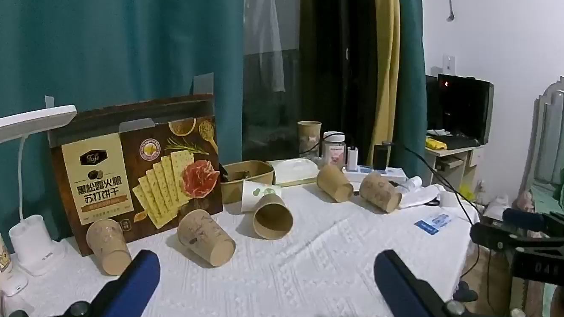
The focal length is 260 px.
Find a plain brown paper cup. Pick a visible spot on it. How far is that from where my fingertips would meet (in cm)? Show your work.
Where the fingertips would meet: at (264, 245), depth ≈ 13.1 cm
Plain brown paper cup: at (199, 233), depth ≈ 39.9 cm
Ahead = object depth - fingertip depth = 39.9 - 13.1 = 26.8 cm
Right of the fingertips ≈ -10.4 cm
Down from the fingertips ≈ 5.4 cm
Straight-line distance = √(ahead² + right² + down²) = √(26.8² + (-10.4)² + 5.4²) = 29.2 cm
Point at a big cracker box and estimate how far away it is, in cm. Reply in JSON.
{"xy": [142, 164], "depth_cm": 43.6}
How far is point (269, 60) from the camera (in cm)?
127.1
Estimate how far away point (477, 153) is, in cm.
133.3
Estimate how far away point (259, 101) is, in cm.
134.4
